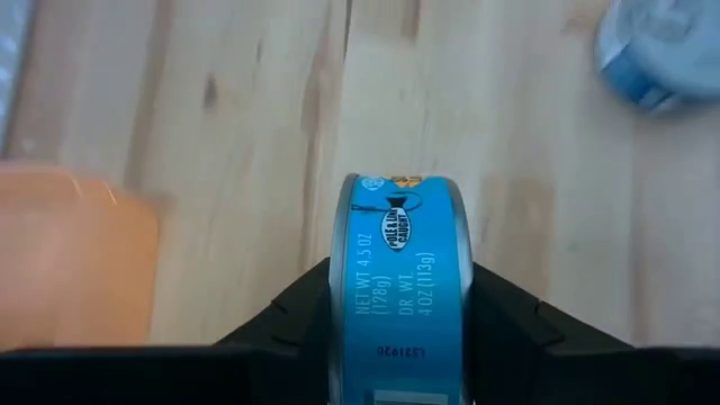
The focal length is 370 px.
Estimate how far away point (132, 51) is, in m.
0.236
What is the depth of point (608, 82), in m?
0.213
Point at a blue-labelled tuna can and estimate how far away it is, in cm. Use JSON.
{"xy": [401, 280], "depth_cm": 8.4}
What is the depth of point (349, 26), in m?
0.229
